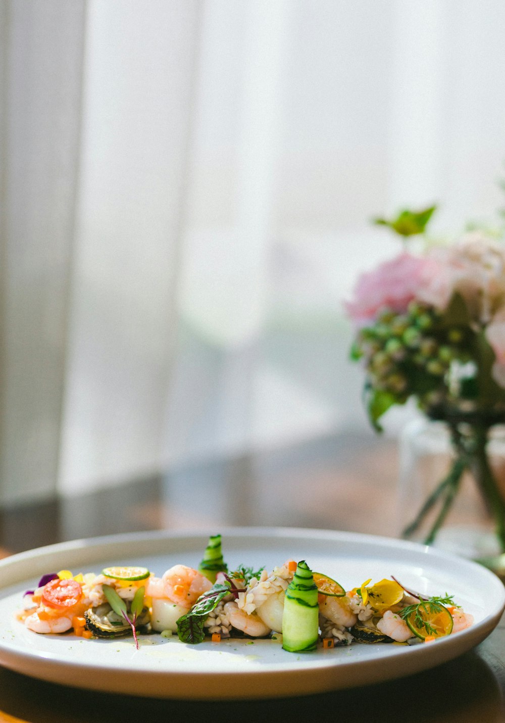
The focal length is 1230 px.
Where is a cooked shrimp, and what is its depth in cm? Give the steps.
Pixel: (184, 585)
Opposite edges: (162, 581), (209, 588)
Size in the image = √((209 − 162)² + (588 − 581)²) = 48 px
Real size ≈ 2.5 cm
Distance = focal length × real size ÷ size in the image = 1230 × 2.5 ÷ 48 = 64.1 cm
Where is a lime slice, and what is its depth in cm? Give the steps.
Pixel: (127, 573)
Opposite edges: (102, 572), (149, 574)
Size in the image = √((149 − 102)² + (574 − 572)²) = 47 px
Real size ≈ 2.5 cm
Distance = focal length × real size ÷ size in the image = 1230 × 2.5 ÷ 47 = 65.4 cm
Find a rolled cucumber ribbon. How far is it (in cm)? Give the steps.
Pixel: (300, 612)
Opposite edges: (299, 652), (303, 560)
Size in the image = √((303 − 299)² + (652 − 560)²) = 92 px
Real size ≈ 4.6 cm
Distance = focal length × real size ÷ size in the image = 1230 × 4.6 ÷ 92 = 61.5 cm
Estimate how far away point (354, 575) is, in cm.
75.0
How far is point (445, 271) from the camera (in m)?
0.83
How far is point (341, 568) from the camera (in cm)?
76.2
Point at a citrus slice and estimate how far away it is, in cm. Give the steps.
Pixel: (430, 620)
Opposite edges: (405, 620), (452, 620)
Size in the image = 452 − 405 = 47 px
Real size ≈ 2.4 cm
Distance = focal length × real size ÷ size in the image = 1230 × 2.4 ÷ 47 = 62.8 cm
